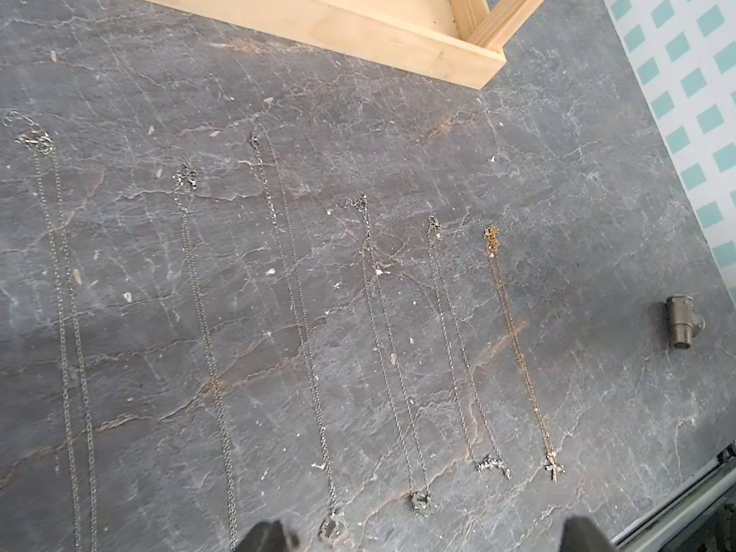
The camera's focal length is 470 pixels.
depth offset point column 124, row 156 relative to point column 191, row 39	-4.6 cm
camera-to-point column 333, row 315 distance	28.1 cm
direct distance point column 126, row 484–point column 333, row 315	12.7 cm
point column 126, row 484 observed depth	20.6 cm
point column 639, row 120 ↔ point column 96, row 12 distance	62.1 cm
